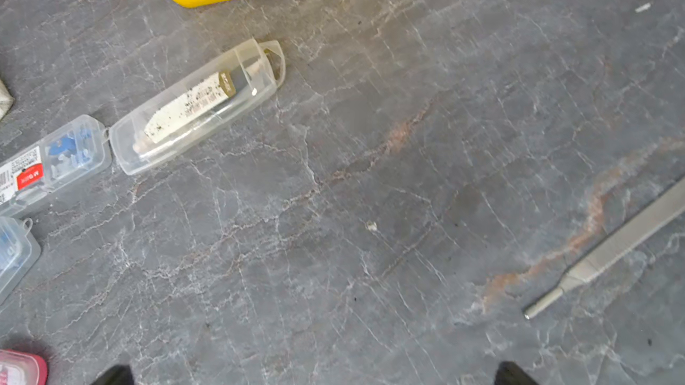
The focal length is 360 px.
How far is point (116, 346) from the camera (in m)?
0.242
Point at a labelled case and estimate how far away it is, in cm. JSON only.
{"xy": [70, 155], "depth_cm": 27.6}
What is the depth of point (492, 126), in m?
0.215
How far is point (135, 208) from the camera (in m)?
0.265
